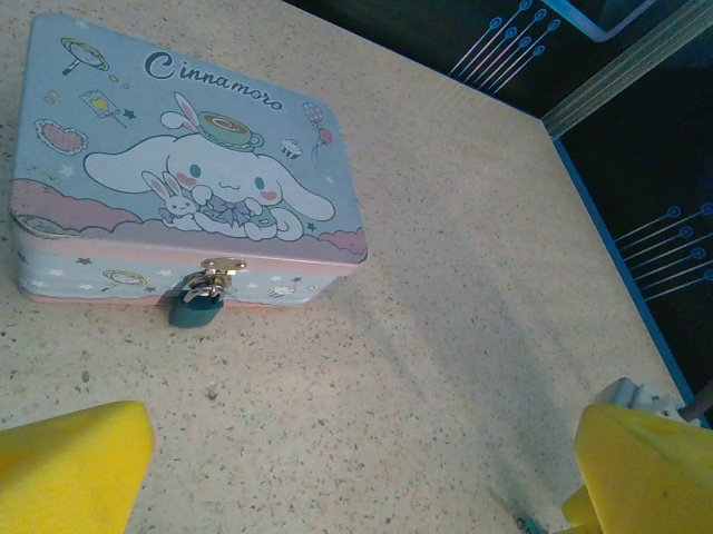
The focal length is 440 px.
> To bring the box at pixel (168, 124) to the middle of the view, should the viewport pan right or left?
left
> If this photo were rotated a quarter turn clockwise, which part would the box at pixel (168, 124) end up in, bottom or top?
top
